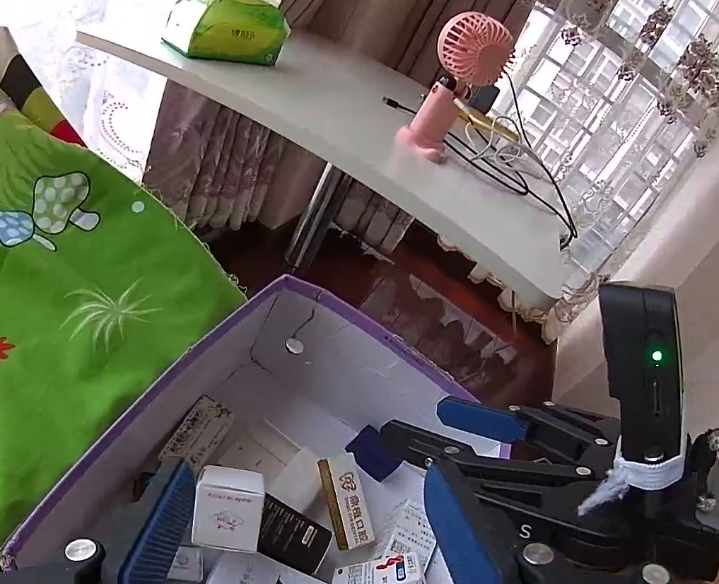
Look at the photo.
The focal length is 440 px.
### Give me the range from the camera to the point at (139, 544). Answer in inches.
3 inches.

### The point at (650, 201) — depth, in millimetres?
1348 millimetres.

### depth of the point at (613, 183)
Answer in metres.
1.40 metres.

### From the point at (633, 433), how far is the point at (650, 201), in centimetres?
163 centimetres.

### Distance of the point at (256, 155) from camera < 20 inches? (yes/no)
No.

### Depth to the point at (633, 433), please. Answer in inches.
5 inches.

